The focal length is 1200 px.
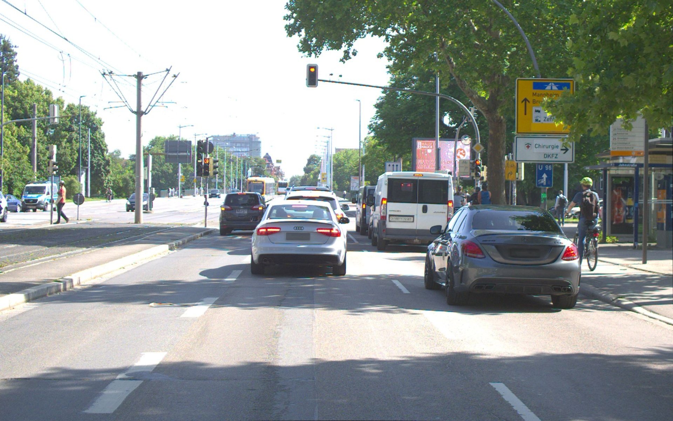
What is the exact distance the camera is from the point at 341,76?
2141 inches

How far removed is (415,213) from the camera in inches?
1301

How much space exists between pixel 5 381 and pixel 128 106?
48.6 m

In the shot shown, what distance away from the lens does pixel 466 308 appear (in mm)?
16602

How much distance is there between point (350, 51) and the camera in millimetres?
42191

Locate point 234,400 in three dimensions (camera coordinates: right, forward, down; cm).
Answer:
(-74, 891, 143)

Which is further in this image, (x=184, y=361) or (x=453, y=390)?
(x=184, y=361)

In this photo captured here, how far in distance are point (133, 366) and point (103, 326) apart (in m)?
3.35

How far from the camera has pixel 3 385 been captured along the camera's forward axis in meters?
9.58

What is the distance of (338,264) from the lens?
21.9m

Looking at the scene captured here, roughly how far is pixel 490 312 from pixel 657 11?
650 cm

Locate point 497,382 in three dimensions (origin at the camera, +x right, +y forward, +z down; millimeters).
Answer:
(1362, 10002, 1461)

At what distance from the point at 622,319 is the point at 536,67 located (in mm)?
23681

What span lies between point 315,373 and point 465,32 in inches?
1510

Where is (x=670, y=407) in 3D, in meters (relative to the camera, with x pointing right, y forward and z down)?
(2.53, 9.04, 1.50)

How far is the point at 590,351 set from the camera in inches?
478

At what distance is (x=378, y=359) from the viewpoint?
37.0ft

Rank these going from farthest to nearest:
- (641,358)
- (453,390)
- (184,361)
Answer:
(641,358) → (184,361) → (453,390)

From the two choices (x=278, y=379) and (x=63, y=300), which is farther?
(x=63, y=300)

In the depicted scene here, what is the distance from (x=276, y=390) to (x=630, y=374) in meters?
3.37

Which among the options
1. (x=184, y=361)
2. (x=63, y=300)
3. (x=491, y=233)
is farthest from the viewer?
(x=63, y=300)

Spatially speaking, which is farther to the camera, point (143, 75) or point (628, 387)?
point (143, 75)

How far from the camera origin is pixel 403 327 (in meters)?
14.0
